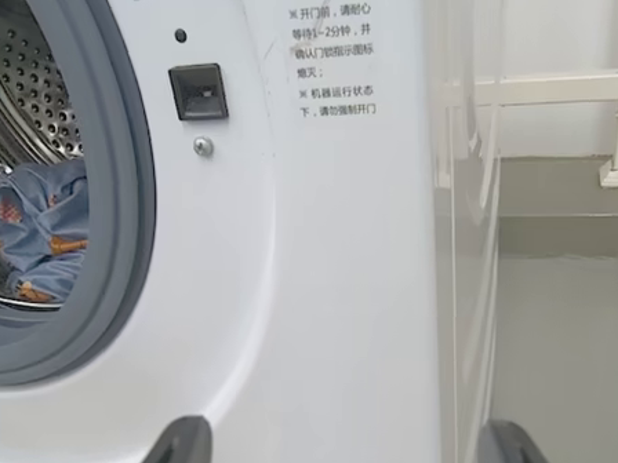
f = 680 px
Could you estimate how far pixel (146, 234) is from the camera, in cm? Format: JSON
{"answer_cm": 33.2}
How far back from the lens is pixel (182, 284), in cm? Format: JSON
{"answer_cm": 33.8}
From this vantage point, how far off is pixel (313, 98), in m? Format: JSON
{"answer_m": 0.257}
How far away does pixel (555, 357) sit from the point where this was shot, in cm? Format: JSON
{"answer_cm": 81.6}
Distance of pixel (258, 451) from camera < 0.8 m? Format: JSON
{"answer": true}
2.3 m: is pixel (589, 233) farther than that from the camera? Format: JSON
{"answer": false}
